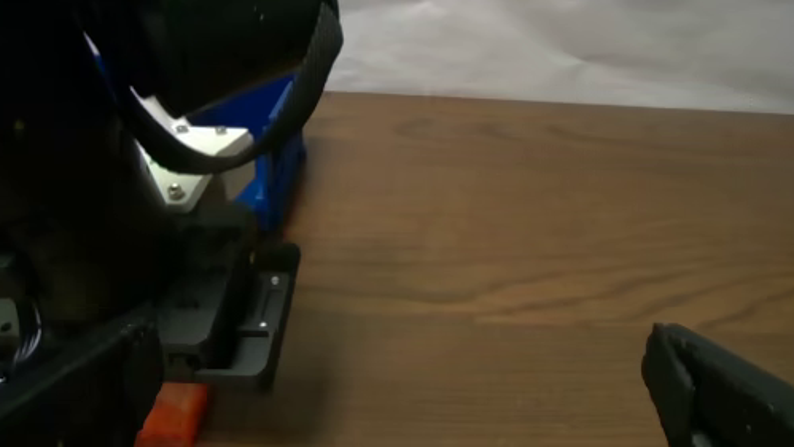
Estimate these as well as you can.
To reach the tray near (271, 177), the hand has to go left.
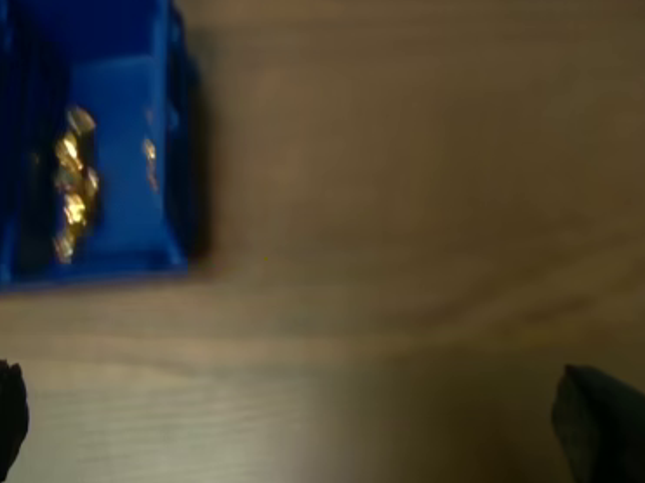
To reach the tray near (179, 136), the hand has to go left.
